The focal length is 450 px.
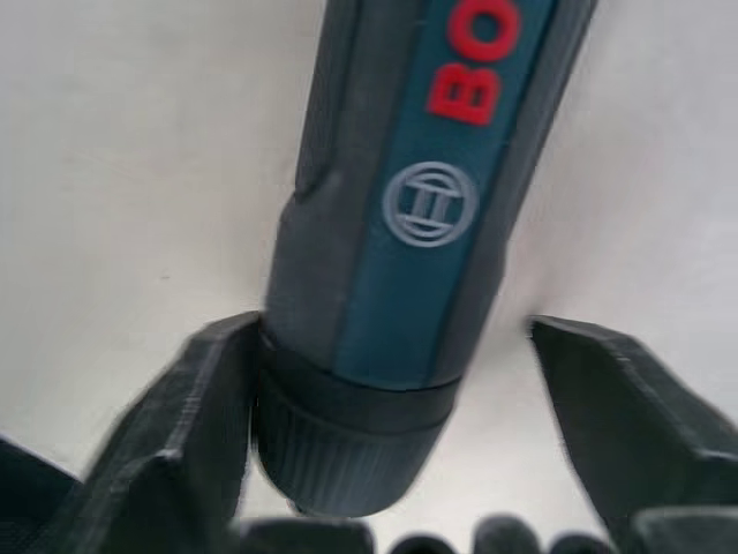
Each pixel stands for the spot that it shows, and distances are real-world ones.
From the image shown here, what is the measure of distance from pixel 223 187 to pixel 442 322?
5.4 centimetres

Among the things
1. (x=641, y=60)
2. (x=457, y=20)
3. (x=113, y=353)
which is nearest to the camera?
(x=457, y=20)

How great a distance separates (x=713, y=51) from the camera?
0.253ft

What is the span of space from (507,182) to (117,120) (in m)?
0.077

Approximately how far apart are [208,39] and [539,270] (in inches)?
3.09

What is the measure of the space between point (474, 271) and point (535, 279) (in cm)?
3.4

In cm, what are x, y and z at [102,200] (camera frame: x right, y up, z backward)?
(-5.8, 1.6, -9.8)

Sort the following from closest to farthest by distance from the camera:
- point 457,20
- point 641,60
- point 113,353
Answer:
point 457,20 → point 641,60 → point 113,353

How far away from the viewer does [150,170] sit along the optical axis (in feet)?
0.308

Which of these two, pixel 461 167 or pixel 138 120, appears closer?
pixel 461 167

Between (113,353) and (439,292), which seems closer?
(439,292)

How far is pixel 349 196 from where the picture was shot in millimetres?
65

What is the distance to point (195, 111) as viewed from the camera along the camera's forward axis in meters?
0.088

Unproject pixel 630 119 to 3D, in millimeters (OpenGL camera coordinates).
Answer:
(48, 28, -83)

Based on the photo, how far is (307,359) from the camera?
74 millimetres

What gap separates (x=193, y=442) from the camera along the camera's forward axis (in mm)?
63

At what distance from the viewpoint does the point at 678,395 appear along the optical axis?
0.065 metres

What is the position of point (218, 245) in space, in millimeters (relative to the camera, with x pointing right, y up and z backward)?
(-33, 6, -99)

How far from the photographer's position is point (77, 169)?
0.313ft

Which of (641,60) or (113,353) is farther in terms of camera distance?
(113,353)

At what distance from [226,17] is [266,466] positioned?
84 mm

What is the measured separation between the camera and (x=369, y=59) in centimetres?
6.0
